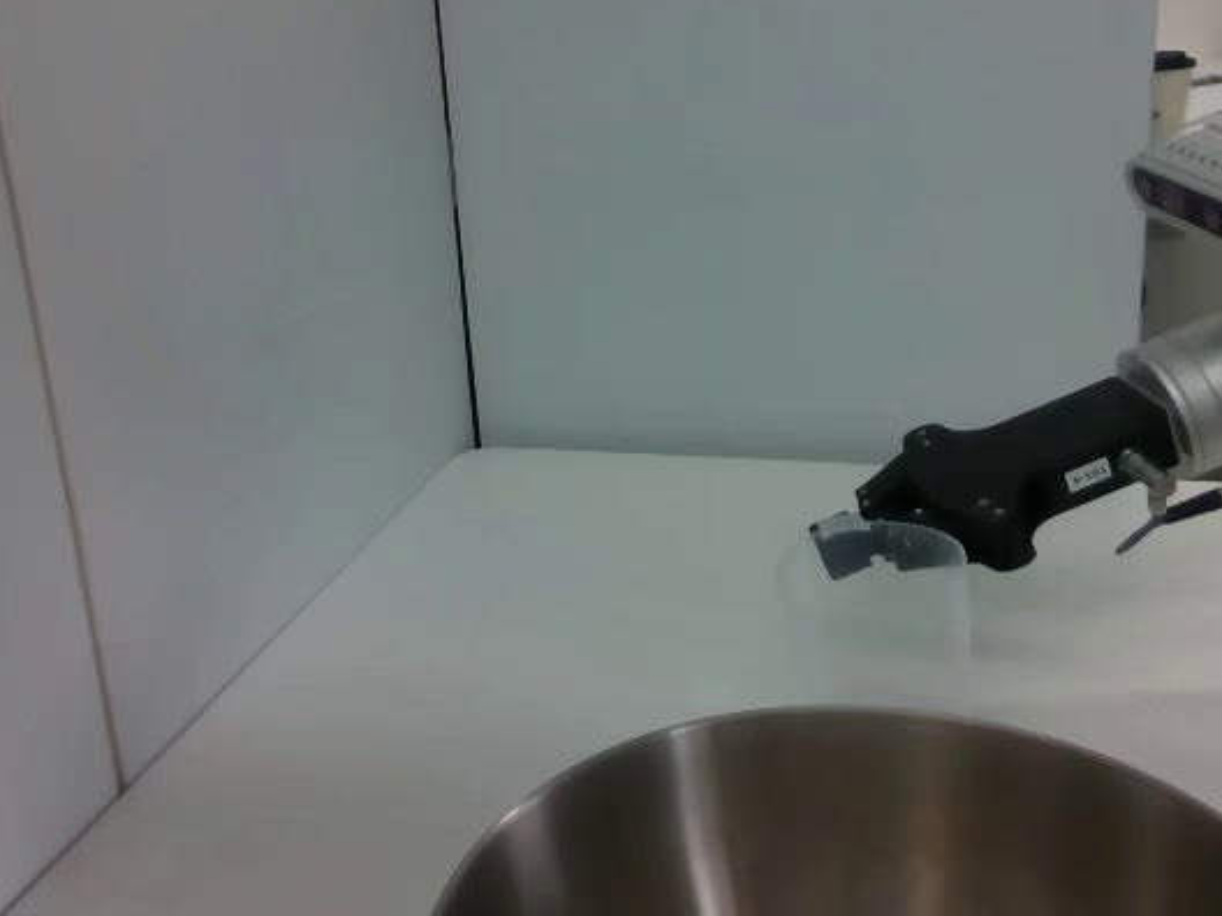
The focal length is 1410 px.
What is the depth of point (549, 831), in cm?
38.5
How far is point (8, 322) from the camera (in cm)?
48.4
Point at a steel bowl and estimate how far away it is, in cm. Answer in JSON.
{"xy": [806, 810], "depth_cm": 41.3}
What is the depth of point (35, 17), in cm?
48.8
